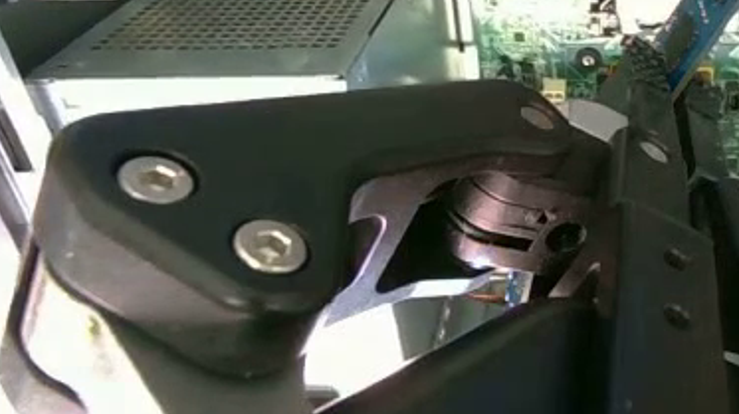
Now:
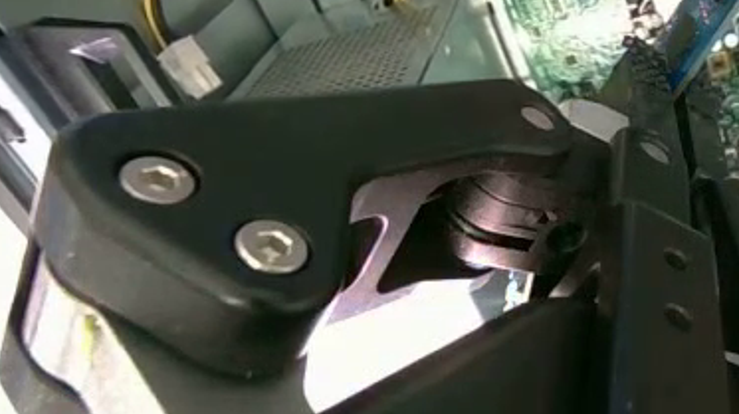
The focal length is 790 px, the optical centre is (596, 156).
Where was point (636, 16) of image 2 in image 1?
[596, 12]
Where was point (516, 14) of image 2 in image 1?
out of view
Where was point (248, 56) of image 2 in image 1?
out of view
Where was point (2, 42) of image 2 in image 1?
out of view
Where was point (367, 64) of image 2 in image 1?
out of view
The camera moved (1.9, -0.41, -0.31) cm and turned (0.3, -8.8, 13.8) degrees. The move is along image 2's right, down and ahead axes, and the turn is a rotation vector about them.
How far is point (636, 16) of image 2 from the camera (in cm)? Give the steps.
In image 1: (596, 12)
Lens distortion: small
Corrected for the turn = (596, 12) rotated by (-0.3, 8.8, -13.8) degrees = (683, 5)
Parallax in x = 683 - 636 = 47 px
Pixels from centre = 683 - 596 = 87 px
Depth = (focal length * move right - pixels from centre * move ahead) / parallax = (790 * 1.9 - 87 * (-0.31)) / 47 = (1501 - (-26.97)) / 47 = 1527.97 / 47 = 32.5 cm
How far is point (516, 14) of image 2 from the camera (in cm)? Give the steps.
In image 1: out of view, so can't triangulate
Estimated depth ≈ 34.1 cm
